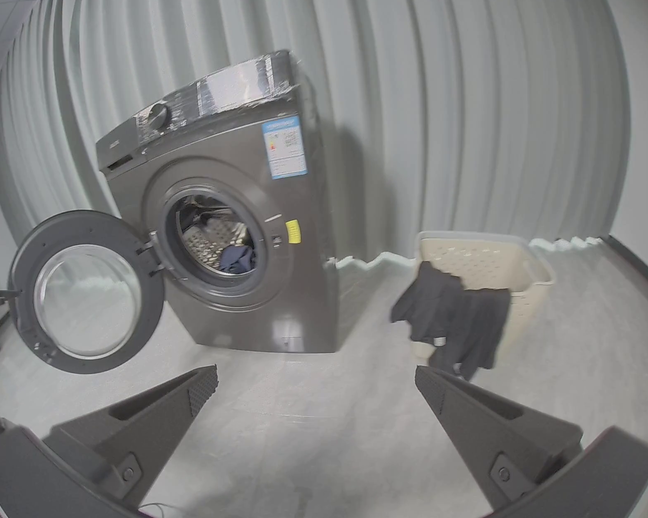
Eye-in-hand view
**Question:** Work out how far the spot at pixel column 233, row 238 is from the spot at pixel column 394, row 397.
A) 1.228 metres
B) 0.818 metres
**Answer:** B) 0.818 metres

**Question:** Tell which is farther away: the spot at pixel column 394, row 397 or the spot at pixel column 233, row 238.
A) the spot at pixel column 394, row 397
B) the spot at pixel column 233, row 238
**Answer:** B) the spot at pixel column 233, row 238

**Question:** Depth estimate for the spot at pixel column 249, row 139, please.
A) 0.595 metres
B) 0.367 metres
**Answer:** B) 0.367 metres

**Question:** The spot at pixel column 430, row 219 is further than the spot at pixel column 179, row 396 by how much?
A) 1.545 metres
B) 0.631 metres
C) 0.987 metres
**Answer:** C) 0.987 metres

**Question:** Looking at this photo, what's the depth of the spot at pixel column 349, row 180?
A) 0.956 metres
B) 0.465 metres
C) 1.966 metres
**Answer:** A) 0.956 metres

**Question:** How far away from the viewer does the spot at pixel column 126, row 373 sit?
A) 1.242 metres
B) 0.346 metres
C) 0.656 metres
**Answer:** C) 0.656 metres

